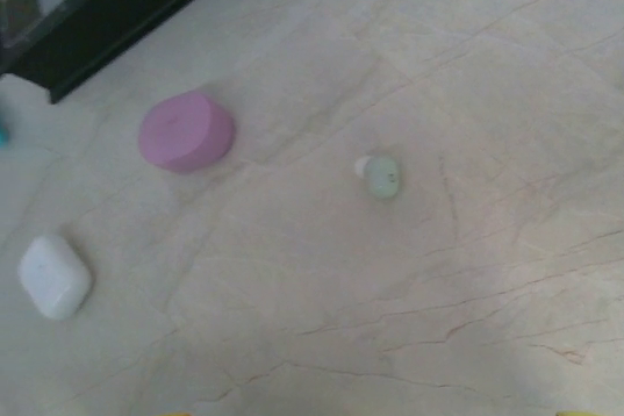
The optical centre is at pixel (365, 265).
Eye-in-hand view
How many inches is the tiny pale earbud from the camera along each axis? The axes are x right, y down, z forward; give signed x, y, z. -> [0.3, -1.7, 9.0]
